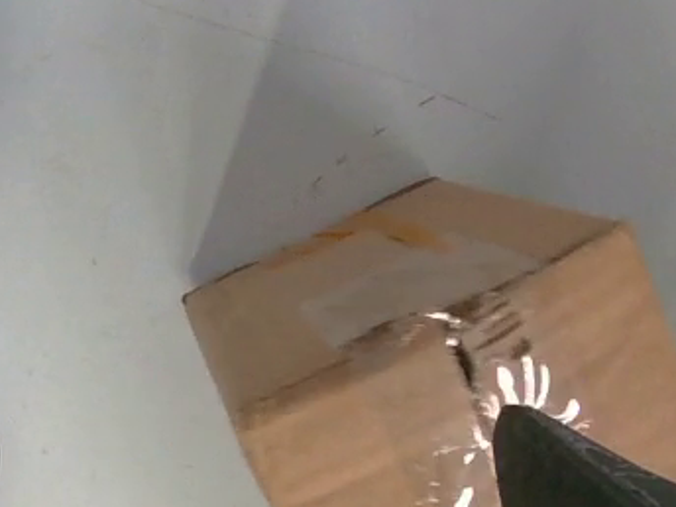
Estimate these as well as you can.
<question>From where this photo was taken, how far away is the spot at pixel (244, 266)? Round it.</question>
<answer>12 in</answer>
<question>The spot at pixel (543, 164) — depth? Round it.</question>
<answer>12 in</answer>
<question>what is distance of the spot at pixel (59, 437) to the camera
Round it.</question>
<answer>11 in</answer>
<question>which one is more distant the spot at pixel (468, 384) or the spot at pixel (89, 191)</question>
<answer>The spot at pixel (89, 191)</answer>
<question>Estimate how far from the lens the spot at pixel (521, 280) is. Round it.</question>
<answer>7 in</answer>
